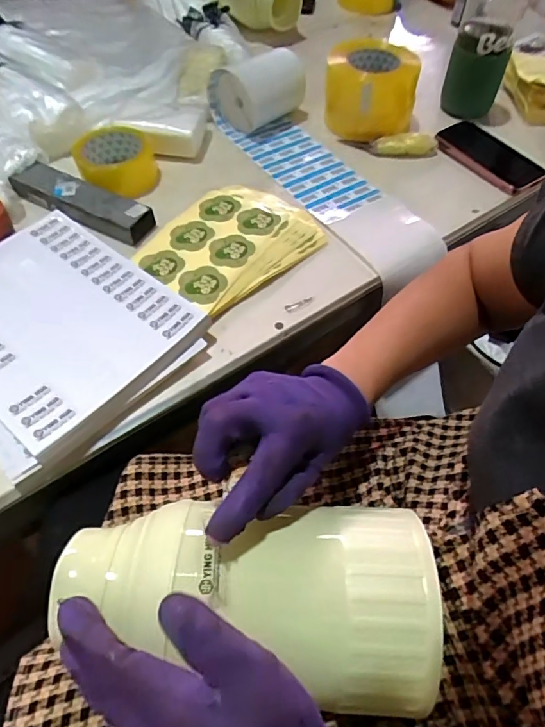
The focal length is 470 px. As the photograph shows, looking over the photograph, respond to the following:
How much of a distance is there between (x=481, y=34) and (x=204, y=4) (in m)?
0.495

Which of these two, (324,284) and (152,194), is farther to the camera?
(152,194)

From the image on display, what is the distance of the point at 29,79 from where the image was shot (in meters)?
0.689

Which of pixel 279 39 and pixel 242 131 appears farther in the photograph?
pixel 279 39

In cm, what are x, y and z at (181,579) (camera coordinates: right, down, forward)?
(-6.2, 14.6, 32.6)

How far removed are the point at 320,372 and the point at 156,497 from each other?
0.598 ft

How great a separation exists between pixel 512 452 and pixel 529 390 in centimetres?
3.8

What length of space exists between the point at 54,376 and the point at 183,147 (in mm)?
403

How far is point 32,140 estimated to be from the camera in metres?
0.644

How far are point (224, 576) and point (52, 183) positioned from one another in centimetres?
55.4

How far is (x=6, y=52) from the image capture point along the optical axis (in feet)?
2.340

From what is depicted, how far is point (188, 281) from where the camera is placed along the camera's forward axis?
535 millimetres

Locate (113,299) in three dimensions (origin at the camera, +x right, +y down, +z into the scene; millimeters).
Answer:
(-168, -67, 505)

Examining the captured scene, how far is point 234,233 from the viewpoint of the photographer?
0.576 metres

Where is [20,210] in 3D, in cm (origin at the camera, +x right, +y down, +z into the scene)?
(-32.9, -20.0, 62.9)

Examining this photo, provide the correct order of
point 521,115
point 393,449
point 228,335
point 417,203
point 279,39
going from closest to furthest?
point 393,449 → point 228,335 → point 417,203 → point 521,115 → point 279,39

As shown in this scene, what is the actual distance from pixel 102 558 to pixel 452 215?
1.831ft

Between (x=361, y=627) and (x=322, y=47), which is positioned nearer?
(x=361, y=627)

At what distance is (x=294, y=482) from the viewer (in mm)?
324

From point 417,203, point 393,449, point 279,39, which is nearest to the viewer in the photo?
point 393,449

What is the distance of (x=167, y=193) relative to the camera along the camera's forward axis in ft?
2.133

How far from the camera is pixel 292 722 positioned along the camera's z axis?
0.245 metres

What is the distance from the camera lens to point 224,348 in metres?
0.505
